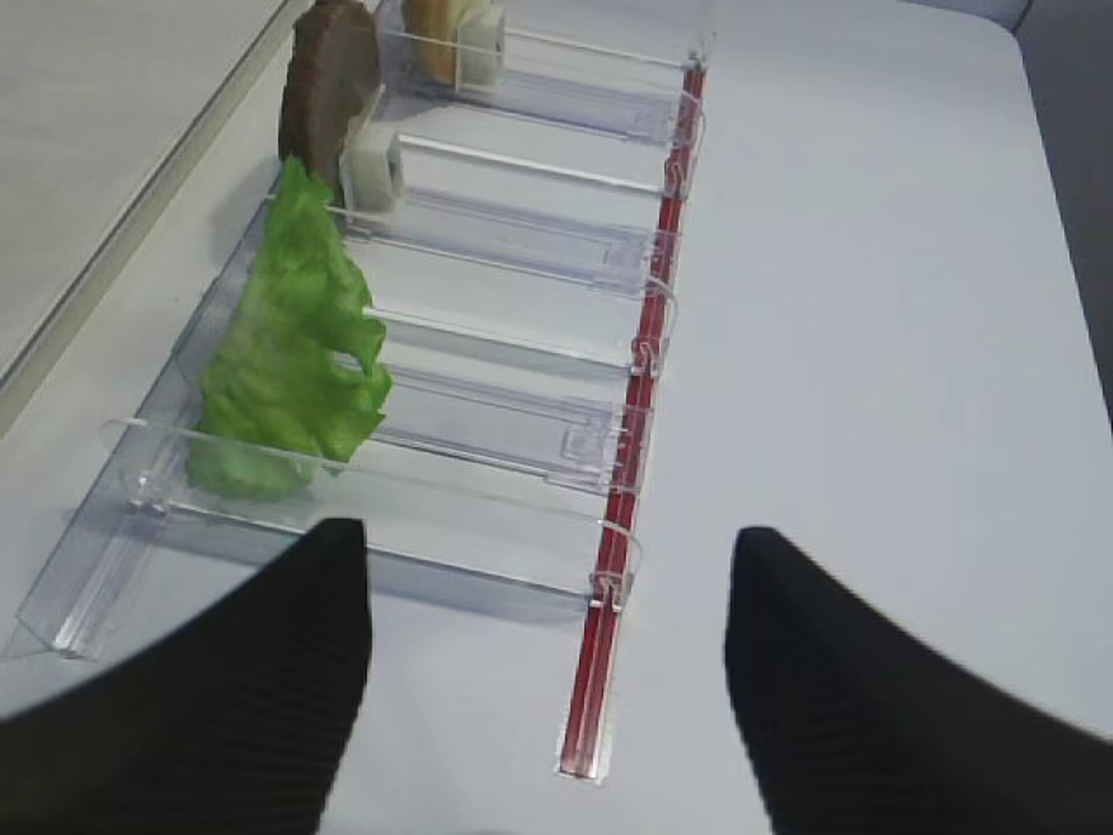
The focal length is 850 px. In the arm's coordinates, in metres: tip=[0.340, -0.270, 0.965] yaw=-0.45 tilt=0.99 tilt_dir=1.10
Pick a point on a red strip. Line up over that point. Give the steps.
Red strip: at (635, 400)
Spot straight below the gripper: (532, 789)
Gap right in the image ≈ 0.040 m
Gap up in the image ≈ 0.149 m
Image right, in the arm's axes = (cos(yaw), sin(yaw)) = (cos(-0.45), sin(-0.45)) = (0.900, -0.435)
Image up, in the arm's axes = (-sin(yaw), cos(yaw)) = (0.435, 0.900)
Move = gap right * image right + gap up * image up = 0.040 * (0.900, -0.435) + 0.149 * (0.435, 0.900) = (0.101, 0.117) m
New position = tip + move = (0.340, -0.270) + (0.101, 0.117) = (0.441, -0.153) m
Length of the move = sqrt(0.101^2 + 0.117^2) = 0.155 m
Lined up before the move (within 0.02 m)? 0.155 >= 0.02, so no
